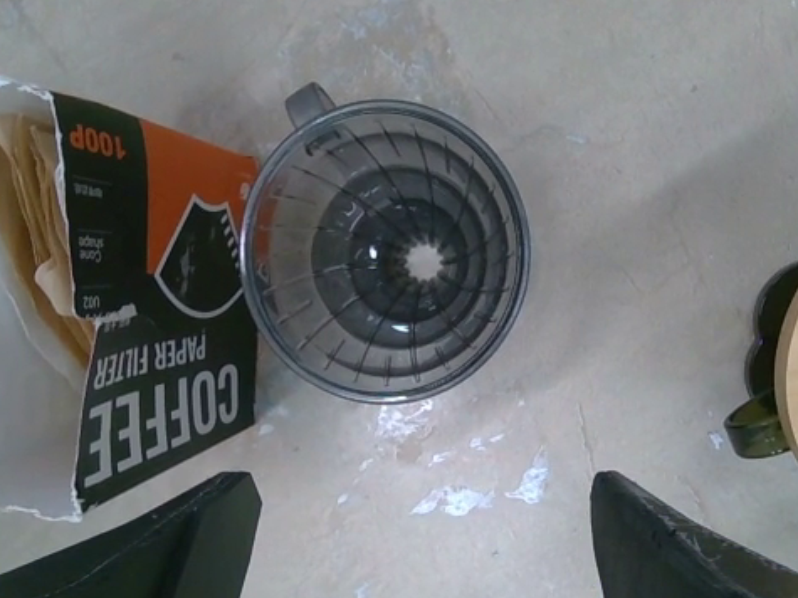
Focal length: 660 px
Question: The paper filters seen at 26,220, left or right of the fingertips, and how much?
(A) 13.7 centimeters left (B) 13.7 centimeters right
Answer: (A)

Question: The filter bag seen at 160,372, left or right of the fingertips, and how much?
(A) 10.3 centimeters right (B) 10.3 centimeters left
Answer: (B)

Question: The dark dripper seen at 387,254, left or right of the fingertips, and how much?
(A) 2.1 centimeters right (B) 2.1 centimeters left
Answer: (B)

